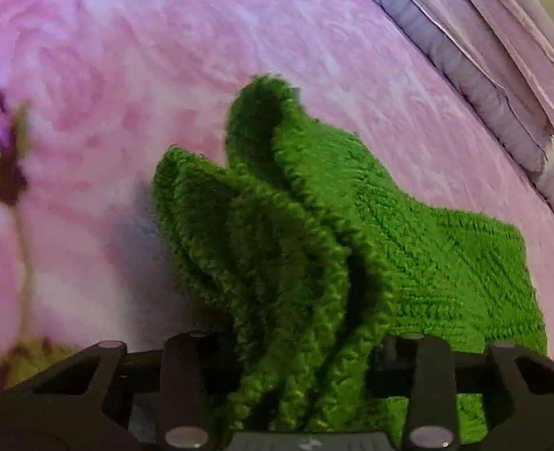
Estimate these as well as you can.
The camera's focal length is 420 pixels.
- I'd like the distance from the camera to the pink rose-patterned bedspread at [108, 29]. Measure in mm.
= 174
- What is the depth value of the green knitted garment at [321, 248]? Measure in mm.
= 103
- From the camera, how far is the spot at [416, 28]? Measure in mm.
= 620
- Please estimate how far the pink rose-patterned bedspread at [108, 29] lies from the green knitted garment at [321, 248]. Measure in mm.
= 153
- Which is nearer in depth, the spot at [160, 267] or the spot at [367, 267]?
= spot at [367, 267]
